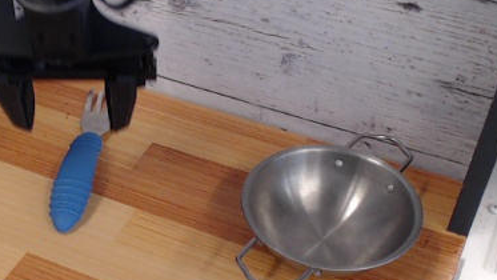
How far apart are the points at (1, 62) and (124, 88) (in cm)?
6.7
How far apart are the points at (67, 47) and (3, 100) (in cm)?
5.7
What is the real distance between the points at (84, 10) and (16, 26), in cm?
4.6
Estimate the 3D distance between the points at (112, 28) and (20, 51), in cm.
5.0
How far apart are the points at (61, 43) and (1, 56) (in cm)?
4.2
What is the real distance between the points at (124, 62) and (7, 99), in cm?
7.0
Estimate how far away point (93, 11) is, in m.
0.439
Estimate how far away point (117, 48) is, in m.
0.427
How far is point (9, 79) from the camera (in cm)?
43.9
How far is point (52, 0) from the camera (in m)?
0.383
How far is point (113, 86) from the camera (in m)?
0.441
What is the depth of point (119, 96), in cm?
44.9
